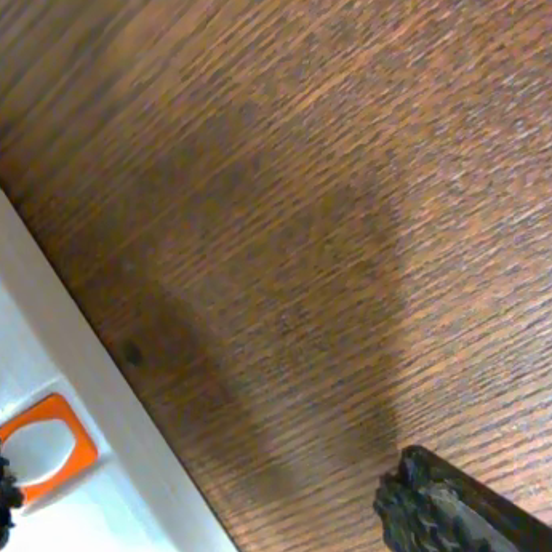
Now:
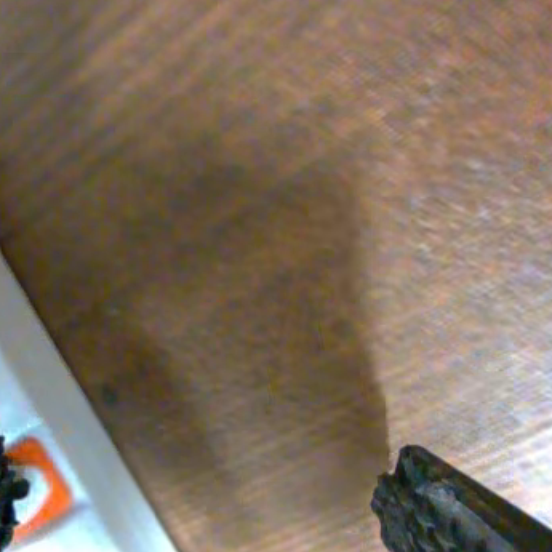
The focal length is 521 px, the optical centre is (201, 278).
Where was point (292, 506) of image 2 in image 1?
[322, 458]
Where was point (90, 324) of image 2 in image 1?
[109, 280]
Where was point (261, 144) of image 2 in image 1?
[273, 80]
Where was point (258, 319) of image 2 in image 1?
[279, 265]
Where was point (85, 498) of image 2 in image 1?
[111, 451]
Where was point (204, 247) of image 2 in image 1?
[219, 193]
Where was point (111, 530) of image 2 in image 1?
[137, 482]
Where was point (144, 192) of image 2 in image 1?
[155, 141]
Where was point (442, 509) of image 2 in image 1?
on the gripper
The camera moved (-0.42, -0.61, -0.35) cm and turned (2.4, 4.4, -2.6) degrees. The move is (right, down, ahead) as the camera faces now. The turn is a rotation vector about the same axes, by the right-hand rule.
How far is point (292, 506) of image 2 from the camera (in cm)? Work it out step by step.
Same point in image 1: (322, 458)
Lens distortion: small
Without the rotation = (322, 458) rotated by (-2.4, -4.4, 2.6) degrees = (273, 484)
Parallax in y = 484 − 506 = -22 px
Pixels from centre = 484 − 278 = 206 px
Depth = (focal length × move down − pixels from centre × move ahead) ÷ parallax = (521 × (-0.61) − 206 × (-0.35)) ÷ (-22) = (-317.81 − (-72.1)) ÷ (-22) = -245.71 ÷ (-22) = 11.2 cm
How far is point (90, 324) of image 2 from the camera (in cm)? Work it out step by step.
Same point in image 1: (109, 280)
Lens distortion: small
Without the rotation = (109, 280) rotated by (-2.4, -4.4, 2.6) degrees = (67, 297)
Parallax in y = 297 − 324 = -27 px
Pixels from centre = 297 − 278 = 19 px
Depth = (focal length × move down − pixels from centre × move ahead) ÷ parallax = (521 × (-0.61) − 19 × (-0.35)) ÷ (-27) = (-317.81 − (-6.65)) ÷ (-27) = -311.16 ÷ (-27) = 11.5 cm
